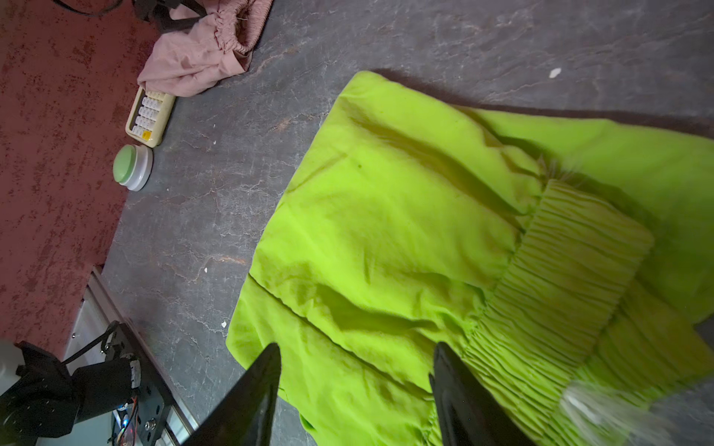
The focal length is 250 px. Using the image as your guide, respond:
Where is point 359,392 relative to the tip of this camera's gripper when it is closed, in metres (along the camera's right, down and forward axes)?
(0.005, 0.054, 0.064)

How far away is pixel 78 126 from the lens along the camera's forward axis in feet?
1.567

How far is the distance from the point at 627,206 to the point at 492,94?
114 mm

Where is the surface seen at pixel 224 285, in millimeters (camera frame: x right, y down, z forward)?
(-166, 83, 323)

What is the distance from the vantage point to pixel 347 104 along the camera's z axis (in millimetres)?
234

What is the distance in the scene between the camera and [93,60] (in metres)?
0.470

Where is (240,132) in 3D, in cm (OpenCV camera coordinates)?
(-16.2, -11.3, 36.0)

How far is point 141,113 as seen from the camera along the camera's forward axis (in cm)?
49.1

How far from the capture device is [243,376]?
0.076m

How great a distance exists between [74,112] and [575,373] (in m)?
0.767

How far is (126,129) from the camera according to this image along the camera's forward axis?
1.688ft

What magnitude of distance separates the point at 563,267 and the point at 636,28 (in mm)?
161

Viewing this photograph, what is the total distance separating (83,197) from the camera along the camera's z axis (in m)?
0.508

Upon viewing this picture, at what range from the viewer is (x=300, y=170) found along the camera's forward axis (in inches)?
9.45

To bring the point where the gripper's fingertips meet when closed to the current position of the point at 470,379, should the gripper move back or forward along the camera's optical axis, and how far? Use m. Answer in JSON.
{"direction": "back", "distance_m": 0.021}

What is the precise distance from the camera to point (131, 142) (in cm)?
54.2

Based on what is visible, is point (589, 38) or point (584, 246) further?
point (589, 38)

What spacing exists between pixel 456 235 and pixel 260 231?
0.231m

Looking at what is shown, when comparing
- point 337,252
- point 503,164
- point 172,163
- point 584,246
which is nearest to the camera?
point 584,246

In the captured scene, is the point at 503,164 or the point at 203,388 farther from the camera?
the point at 203,388

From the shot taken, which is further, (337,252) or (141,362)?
(141,362)

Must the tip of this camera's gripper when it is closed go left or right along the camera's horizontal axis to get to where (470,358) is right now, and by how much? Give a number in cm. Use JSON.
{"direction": "right", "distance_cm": 6.9}

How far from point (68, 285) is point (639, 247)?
0.858m

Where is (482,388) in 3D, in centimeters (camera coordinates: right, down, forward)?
(3.6, 4.5, 7.0)

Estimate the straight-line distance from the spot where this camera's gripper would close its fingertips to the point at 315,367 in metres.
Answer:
0.100

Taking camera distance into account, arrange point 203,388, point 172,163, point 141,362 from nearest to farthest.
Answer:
1. point 203,388
2. point 141,362
3. point 172,163

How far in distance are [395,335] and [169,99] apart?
553mm
